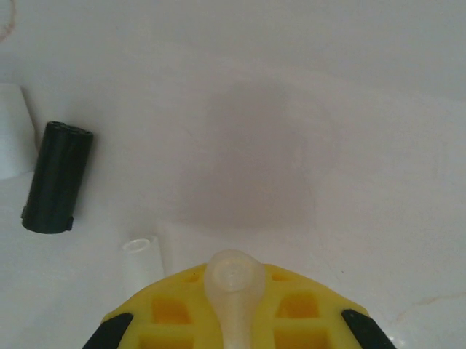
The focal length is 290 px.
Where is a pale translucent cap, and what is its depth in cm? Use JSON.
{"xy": [234, 276], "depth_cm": 8.1}
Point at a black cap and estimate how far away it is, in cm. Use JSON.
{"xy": [65, 147], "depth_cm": 9.5}
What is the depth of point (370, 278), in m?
0.113
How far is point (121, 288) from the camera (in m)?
0.118
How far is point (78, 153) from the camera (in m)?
0.097
